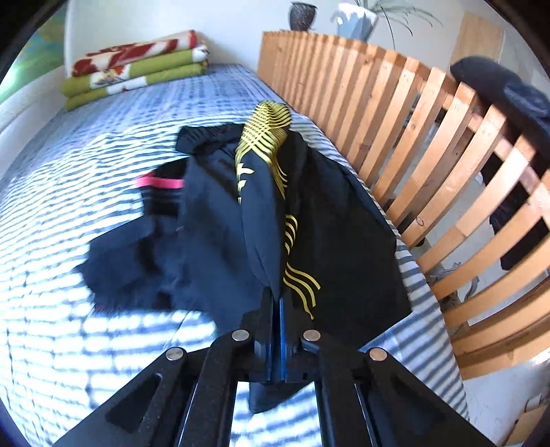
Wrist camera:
1. Can you tell how far the spot at pixel (190, 377) is from the camera? I need it in cm. Roughly is fine.
6cm.
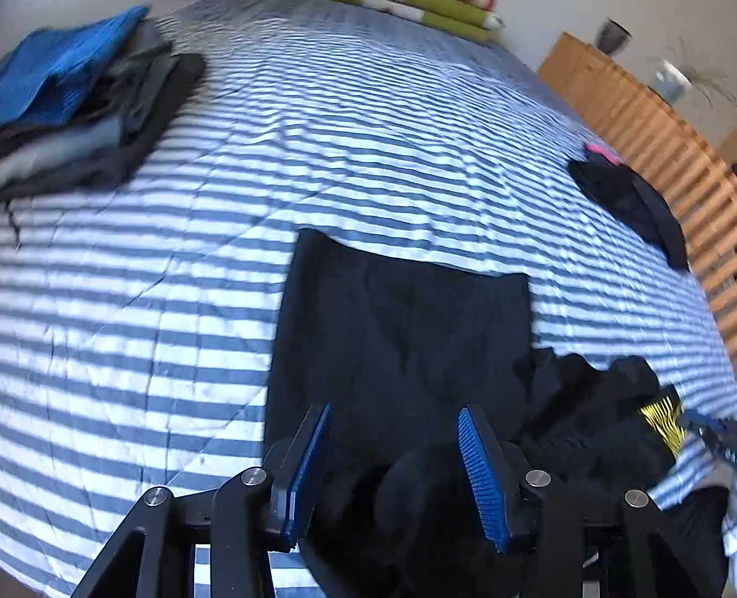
2. Can you tell how far the spot at pixel (404, 275) is from the camera? I need it in cm. Roughly is fine.
27cm.
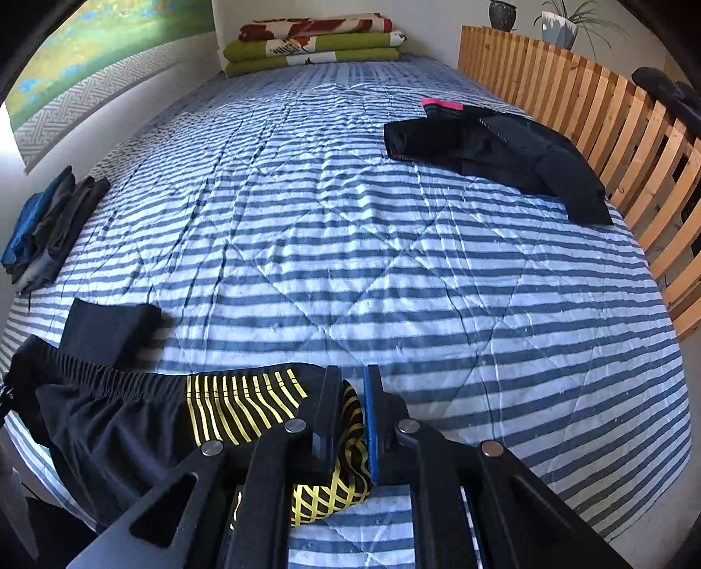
3. Can you tell how far the spot at pixel (272, 437) is from the camera? I need it in cm. Roughly is fine.
7cm.
